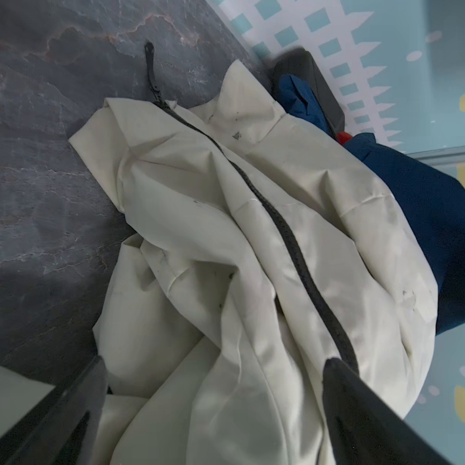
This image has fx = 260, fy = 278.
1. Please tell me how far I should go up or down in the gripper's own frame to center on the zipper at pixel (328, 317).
down 21 millimetres
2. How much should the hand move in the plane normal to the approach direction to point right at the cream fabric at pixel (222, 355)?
right 6 millimetres, down 32 millimetres
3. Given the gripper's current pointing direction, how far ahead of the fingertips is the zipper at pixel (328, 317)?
47 millimetres
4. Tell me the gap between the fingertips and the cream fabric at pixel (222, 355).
45 millimetres
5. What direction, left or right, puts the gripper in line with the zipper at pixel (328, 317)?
right
